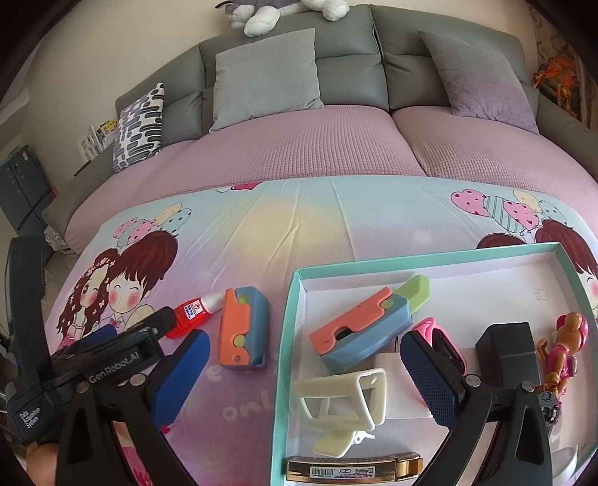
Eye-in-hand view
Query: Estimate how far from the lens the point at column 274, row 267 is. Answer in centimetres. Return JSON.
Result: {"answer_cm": 22.1}
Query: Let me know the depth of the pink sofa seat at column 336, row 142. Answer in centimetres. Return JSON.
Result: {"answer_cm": 40.7}
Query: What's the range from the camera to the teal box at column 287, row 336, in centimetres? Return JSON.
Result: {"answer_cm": 14.9}
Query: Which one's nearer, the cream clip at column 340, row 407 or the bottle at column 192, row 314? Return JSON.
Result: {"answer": "cream clip"}
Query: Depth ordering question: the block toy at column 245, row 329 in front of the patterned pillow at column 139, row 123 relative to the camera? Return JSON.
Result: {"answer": true}
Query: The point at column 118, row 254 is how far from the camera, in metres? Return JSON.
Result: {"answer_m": 0.297}
